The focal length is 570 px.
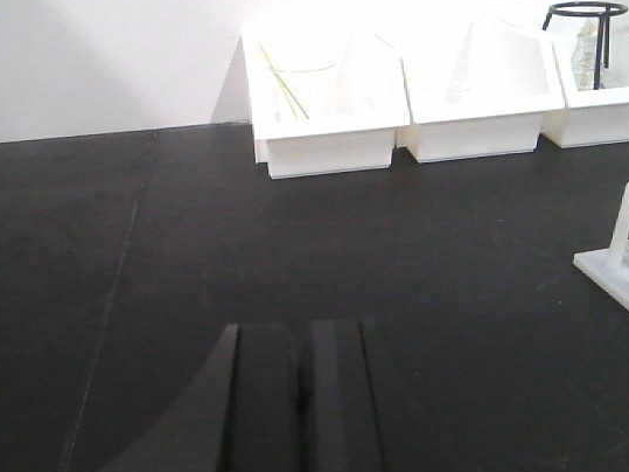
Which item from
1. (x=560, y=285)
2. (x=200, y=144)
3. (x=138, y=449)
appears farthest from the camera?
(x=200, y=144)

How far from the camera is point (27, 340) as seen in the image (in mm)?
392

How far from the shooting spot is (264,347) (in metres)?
0.103

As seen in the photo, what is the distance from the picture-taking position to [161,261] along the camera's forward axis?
18.69 inches

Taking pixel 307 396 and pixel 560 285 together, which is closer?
pixel 307 396

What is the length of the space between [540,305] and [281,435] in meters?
0.358

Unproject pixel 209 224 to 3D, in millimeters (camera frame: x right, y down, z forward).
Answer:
(-97, -10, 526)

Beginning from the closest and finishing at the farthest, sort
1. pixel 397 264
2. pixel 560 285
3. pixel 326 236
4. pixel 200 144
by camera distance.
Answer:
pixel 560 285
pixel 397 264
pixel 326 236
pixel 200 144

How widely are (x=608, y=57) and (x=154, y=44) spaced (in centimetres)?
54.2

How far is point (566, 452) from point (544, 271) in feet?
0.550

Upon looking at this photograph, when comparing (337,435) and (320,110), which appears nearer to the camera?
(337,435)

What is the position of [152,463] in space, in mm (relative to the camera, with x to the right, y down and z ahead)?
(-20, 28, 71)

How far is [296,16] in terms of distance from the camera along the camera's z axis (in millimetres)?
732

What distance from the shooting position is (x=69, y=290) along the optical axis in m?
0.444

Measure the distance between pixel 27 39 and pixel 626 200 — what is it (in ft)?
2.221

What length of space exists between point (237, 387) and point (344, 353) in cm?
1.9

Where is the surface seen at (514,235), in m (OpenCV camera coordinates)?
(0.166, -0.001, 0.485)

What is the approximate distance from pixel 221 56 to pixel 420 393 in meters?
0.551

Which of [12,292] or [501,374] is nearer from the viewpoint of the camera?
[501,374]

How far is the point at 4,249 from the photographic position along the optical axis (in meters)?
0.502

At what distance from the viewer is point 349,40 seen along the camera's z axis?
0.740 metres

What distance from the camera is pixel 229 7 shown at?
71.5 centimetres

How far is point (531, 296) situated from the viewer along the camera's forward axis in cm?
41.1
